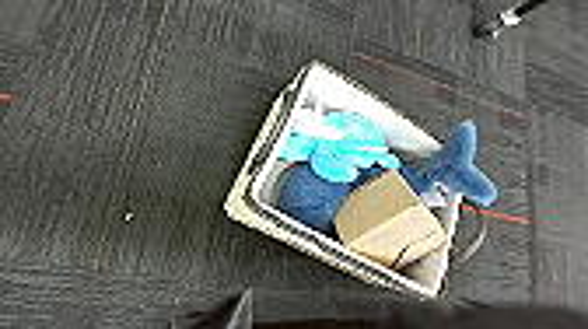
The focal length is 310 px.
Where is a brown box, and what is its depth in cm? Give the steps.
Pixel: (390, 229)
Edge pixels: (355, 247), (419, 204)
Apparent size = sqrt((419 - 355)^2 + (247 - 204)^2) = 77 px
Physical size ≈ 12.0 cm
Distance = focal length * physical size / apparent size = 310 * 12.0 / 77 = 48.3 cm
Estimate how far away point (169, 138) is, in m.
0.592
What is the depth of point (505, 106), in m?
0.946
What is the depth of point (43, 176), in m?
0.511
